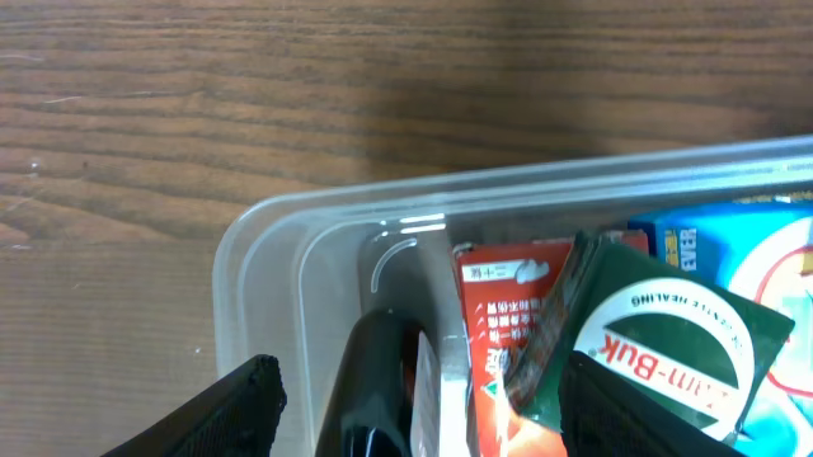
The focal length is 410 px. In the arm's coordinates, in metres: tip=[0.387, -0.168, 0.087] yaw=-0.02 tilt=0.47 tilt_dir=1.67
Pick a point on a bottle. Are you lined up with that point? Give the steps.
Bottle: at (379, 424)
Where the gripper would land: (417, 320)
Error right in the picture: about -0.009 m
Error up in the picture: about -0.020 m
Picture right, in the arm's axes = (cos(yaw), sin(yaw)) = (cos(-0.02), sin(-0.02)) = (1.000, -0.020)
Picture up, in the arm's axes = (-sin(yaw), cos(yaw)) = (0.020, 1.000)
Move = error right * picture right + error up * picture up = -0.009 * (1.000, -0.020) + (-0.020) * (0.020, 1.000) = (-0.009, -0.020) m
Target = tip + move = (0.387, -0.168) + (-0.009, -0.020) = (0.378, -0.188) m
Distance to move = sqrt((-0.009)^2 + (-0.020)^2) = 0.022 m
Lined up (within 0.02 m)? 0.022 >= 0.02, so no
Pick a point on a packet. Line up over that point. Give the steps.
Packet: at (690, 340)
Where the gripper would land: (417, 320)
Error right in the picture: about 0.080 m
Error up in the picture: about 0.003 m
Picture right, in the arm's axes = (cos(yaw), sin(yaw)) = (cos(-0.02), sin(-0.02)) = (1.000, -0.020)
Picture up, in the arm's axes = (-sin(yaw), cos(yaw)) = (0.020, 1.000)
Move = error right * picture right + error up * picture up = 0.080 * (1.000, -0.020) + 0.003 * (0.020, 1.000) = (0.080, 0.001) m
Target = tip + move = (0.387, -0.168) + (0.080, 0.001) = (0.467, -0.167) m
Distance to move = sqrt(0.080^2 + 0.001^2) = 0.080 m
Lined up before moving (within 0.02 m)? 0.080 >= 0.02, so no
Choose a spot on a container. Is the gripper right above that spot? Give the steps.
Container: at (332, 253)
Where the gripper would land: (417, 320)
Error right in the picture: about -0.040 m
Error up in the picture: about 0.024 m
Picture right, in the arm's axes = (cos(yaw), sin(yaw)) = (cos(-0.02), sin(-0.02)) = (1.000, -0.020)
Picture up, in the arm's axes = (-sin(yaw), cos(yaw)) = (0.020, 1.000)
Move = error right * picture right + error up * picture up = -0.040 * (1.000, -0.020) + 0.024 * (0.020, 1.000) = (-0.040, 0.025) m
Target = tip + move = (0.387, -0.168) + (-0.040, 0.025) = (0.347, -0.143) m
Distance to move = sqrt((-0.040)^2 + 0.025^2) = 0.047 m
Lined up (within 0.02 m)? 0.047 >= 0.02, so no
